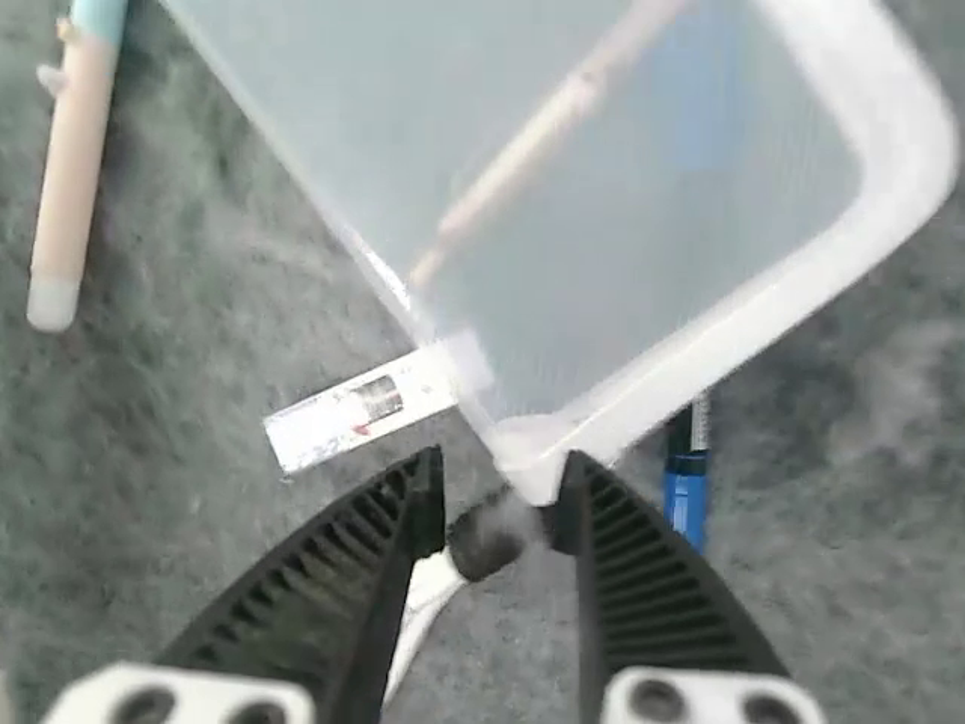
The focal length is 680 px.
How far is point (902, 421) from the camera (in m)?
0.173
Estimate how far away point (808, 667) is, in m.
0.177
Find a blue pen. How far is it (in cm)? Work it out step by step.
Location: (686, 489)
Endpoints: (664, 471), (706, 473)
Span in pixels = sqrt((706 - 664)^2 + (473 - 471)^2) = 42 px
Physical span ≈ 1.1 cm
Depth = focal length * physical span / span in pixels = 680 * 1.1 / 42 = 17.8 cm
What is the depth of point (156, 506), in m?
0.200
